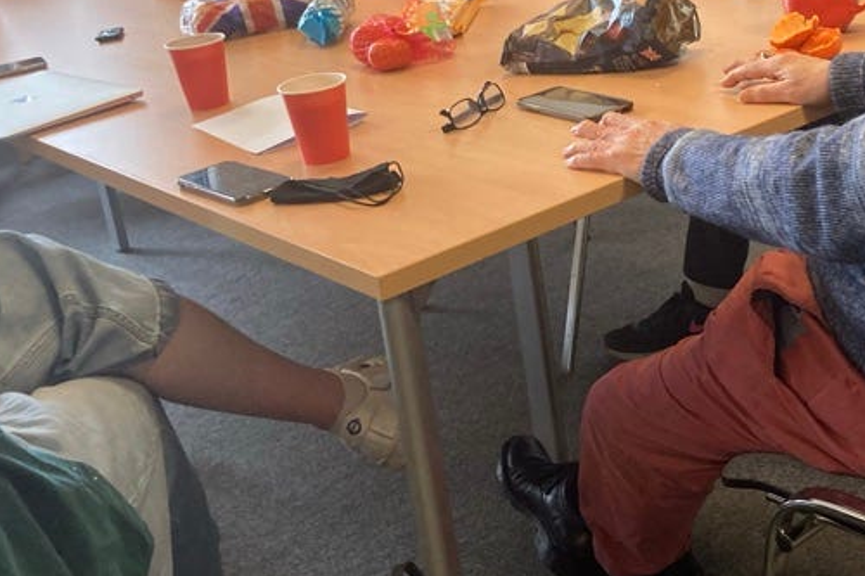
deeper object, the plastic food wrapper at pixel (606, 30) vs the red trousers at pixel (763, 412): plastic food wrapper
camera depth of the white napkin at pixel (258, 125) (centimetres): 192
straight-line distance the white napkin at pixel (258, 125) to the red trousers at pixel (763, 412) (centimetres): 62
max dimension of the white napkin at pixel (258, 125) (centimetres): 18
